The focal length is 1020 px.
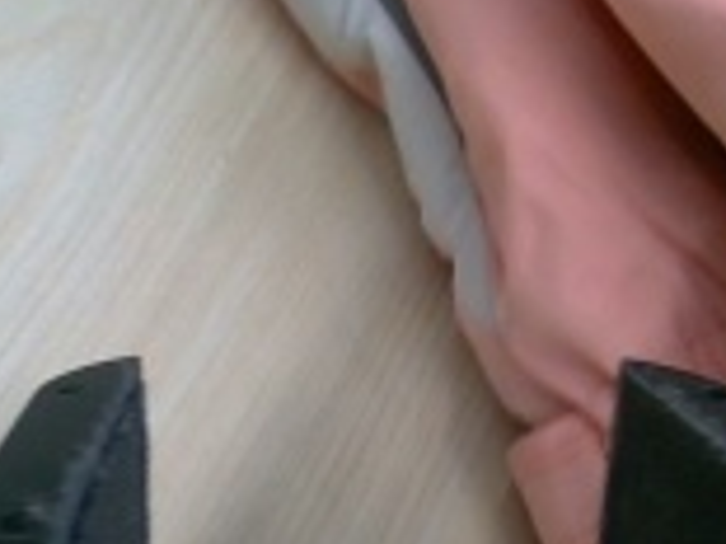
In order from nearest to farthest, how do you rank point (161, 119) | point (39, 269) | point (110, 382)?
point (110, 382) → point (39, 269) → point (161, 119)

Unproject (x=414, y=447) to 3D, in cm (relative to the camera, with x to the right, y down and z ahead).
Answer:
(0.8, 2.8, 16.0)

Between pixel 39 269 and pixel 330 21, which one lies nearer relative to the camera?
pixel 39 269

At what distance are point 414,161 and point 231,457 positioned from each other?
0.06 m

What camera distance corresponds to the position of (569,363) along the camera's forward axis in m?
0.16

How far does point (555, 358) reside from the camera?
158 millimetres

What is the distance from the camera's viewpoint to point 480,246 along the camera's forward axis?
171mm

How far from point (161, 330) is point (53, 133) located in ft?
0.13

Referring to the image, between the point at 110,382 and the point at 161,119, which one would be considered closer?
the point at 110,382

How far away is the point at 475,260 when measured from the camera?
0.559 ft

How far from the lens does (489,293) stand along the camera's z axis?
16.7 cm

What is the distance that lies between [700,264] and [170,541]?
9.5 cm

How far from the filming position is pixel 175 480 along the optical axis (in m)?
0.15

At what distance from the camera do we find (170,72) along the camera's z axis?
0.18m

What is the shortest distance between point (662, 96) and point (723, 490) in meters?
0.11

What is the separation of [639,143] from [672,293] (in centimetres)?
2.7

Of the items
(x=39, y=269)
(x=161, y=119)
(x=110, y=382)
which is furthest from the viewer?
(x=161, y=119)

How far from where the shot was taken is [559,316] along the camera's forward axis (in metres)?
0.16

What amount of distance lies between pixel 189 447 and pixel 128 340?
0.77 inches

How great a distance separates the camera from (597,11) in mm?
184

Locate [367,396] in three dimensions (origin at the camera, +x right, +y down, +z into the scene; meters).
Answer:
(0.001, 0.020, 0.162)

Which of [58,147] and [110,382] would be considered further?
[58,147]

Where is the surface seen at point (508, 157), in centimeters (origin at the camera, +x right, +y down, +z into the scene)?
(2.3, -1.8, 16.9)
